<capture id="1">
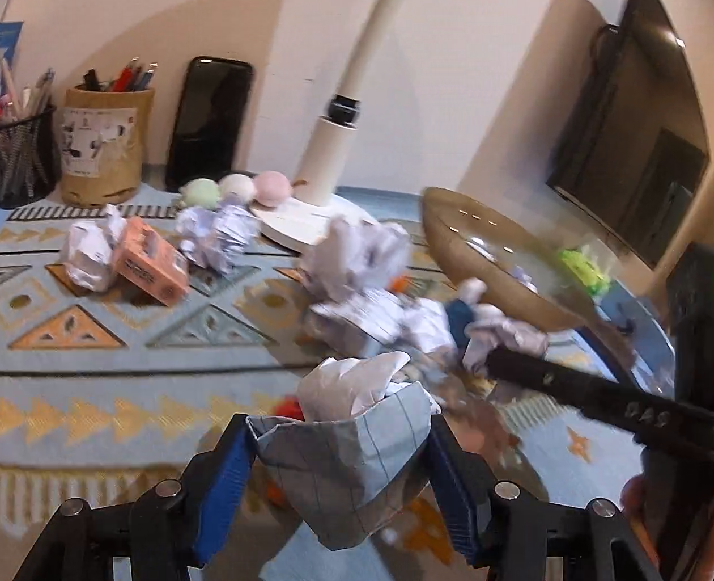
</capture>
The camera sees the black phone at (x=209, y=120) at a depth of 0.33 meters.
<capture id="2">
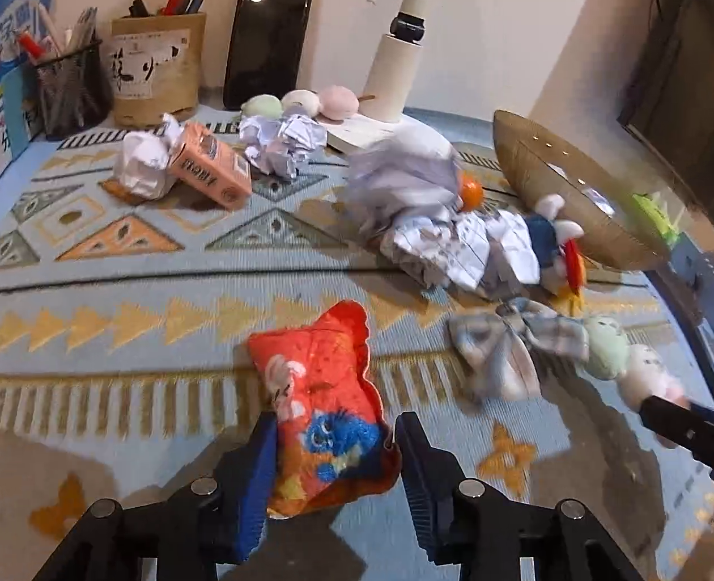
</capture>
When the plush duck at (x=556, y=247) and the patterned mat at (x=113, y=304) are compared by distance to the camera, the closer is the patterned mat.
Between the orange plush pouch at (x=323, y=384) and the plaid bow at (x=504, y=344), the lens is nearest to the orange plush pouch.
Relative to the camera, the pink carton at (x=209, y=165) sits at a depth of 0.19 meters.
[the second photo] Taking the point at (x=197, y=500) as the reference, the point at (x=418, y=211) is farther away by 0.12 meters.
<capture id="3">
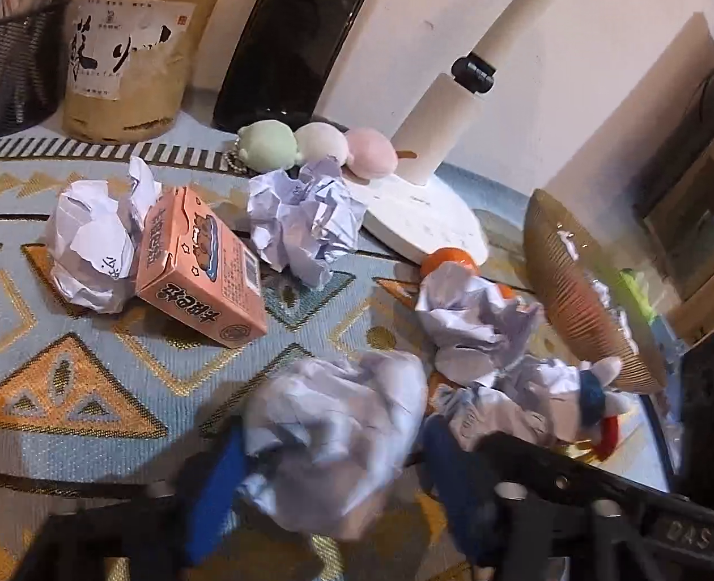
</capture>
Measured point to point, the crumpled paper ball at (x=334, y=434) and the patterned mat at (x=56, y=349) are 0.11 meters apart.
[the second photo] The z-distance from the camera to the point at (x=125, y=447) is 0.11 meters.
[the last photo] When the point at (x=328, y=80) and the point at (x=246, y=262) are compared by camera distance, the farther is the point at (x=328, y=80).
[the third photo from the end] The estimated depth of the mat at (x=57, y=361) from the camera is 0.14 meters.
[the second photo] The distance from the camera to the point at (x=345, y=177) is 0.28 meters.
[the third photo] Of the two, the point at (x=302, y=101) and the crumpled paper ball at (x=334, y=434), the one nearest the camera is the crumpled paper ball at (x=334, y=434).
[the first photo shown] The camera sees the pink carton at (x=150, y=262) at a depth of 0.19 meters.
